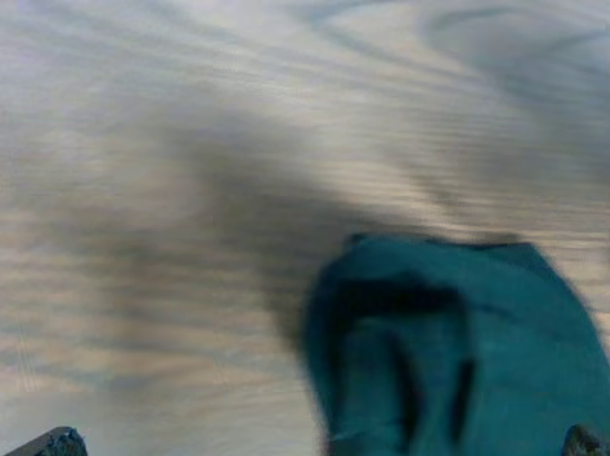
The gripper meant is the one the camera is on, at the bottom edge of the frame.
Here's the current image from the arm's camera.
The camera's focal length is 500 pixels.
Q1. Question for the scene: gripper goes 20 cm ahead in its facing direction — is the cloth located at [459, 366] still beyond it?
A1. No

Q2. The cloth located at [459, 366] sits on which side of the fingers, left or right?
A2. right

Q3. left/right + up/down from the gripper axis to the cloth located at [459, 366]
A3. Right: 7.2 cm, down: 7.7 cm

